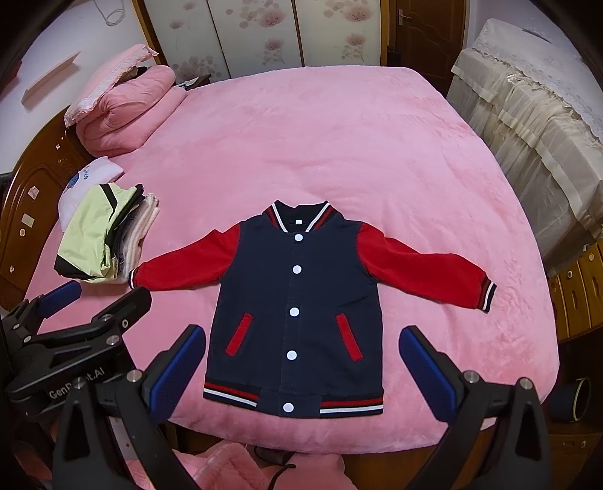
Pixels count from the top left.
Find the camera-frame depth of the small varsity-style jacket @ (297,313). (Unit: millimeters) around 377 millimeters
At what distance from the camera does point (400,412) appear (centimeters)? around 28.8 centimeters
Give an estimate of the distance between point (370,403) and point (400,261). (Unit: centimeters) around 24.7 centimeters
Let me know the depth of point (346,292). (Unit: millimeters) around 386 millimeters
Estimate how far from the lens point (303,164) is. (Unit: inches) around 22.3 inches
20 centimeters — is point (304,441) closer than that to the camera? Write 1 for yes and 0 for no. 0
